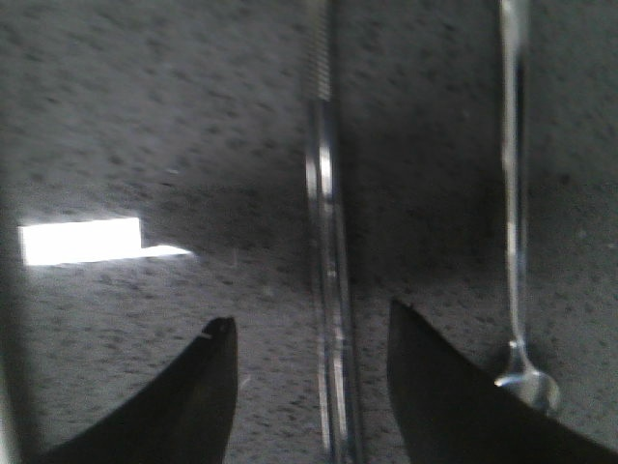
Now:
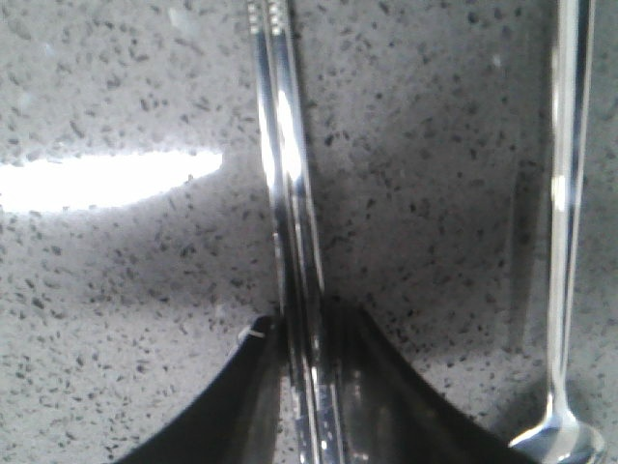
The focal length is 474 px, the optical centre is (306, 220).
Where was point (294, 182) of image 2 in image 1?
[326, 194]
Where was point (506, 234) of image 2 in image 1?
[476, 231]
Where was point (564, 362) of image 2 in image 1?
[523, 328]
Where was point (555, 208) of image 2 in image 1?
[510, 211]
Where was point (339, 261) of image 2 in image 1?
[357, 252]
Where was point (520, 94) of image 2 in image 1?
[481, 132]
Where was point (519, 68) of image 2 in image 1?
[479, 115]
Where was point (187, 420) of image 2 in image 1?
on the gripper
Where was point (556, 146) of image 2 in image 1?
[508, 168]
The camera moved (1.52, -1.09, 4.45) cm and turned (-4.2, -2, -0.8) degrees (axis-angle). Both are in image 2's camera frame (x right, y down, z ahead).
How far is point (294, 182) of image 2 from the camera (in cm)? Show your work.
In image 1: (326, 194)
Lens distortion: small
Corrected for the turn = (326, 194) rotated by (4.2, 2, 0.8) degrees = (343, 159)
Parallax in x = 343 − 294 = 49 px
Pixels from centre = 343 − 306 = 37 px
Depth = (focal length × move right − pixels from centre × move ahead) / parallax = (474 × 1.52 − 37 × 4.45) / 49 = (720.48 − 164.65) / 49 = 555.83 / 49 = 11.3 cm
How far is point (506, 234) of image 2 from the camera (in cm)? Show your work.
In image 1: (476, 231)
Lens distortion: small
Corrected for the turn = (476, 231) rotated by (4.2, 2, 0.8) degrees = (495, 199)
Parallax in y = 199 − 234 = -35 px
Pixels from centre = 199 − 220 = -21 px
Depth = (focal length × move down − pixels from centre × move ahead) / parallax = (474 × (-1.09) − (-21) × 4.45) / (-35) = (-516.66 − (-93.45)) / (-35) = -423.21 / (-35) = 12.1 cm
